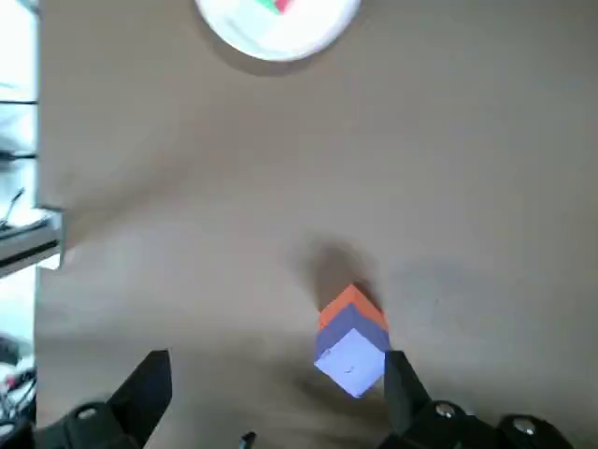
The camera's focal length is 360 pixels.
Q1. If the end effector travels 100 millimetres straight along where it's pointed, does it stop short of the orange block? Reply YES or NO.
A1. YES

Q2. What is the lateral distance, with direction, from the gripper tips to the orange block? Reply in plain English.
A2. I'd say 71 millimetres right.

